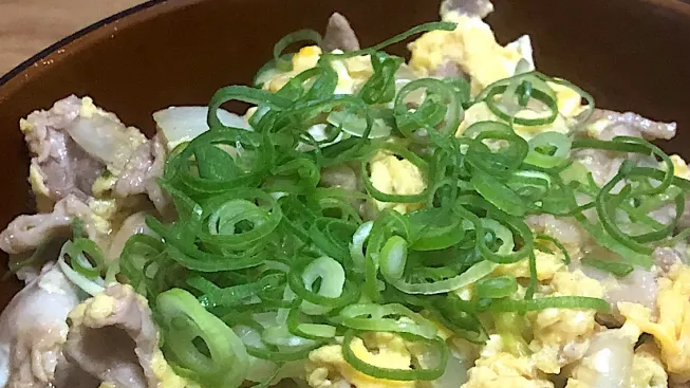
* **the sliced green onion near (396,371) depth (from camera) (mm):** 254
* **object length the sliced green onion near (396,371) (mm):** 19
